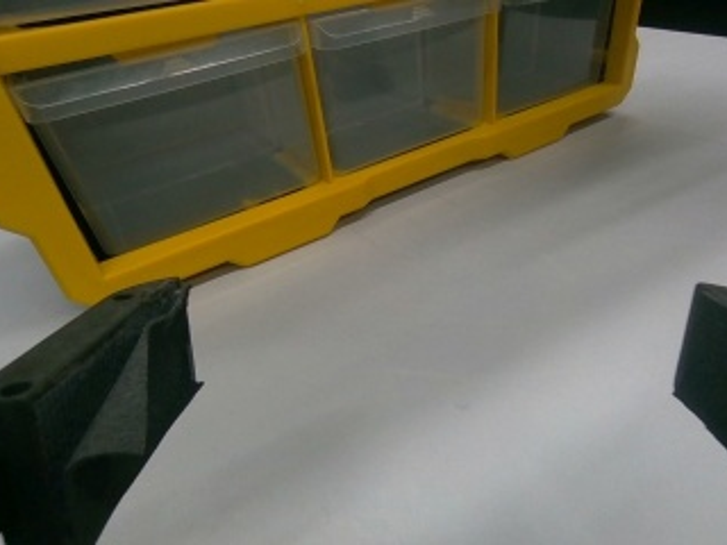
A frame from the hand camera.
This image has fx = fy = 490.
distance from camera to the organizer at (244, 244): 25.0 cm.
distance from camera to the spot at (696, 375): 7.8 cm.
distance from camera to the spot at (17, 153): 18.5 cm.
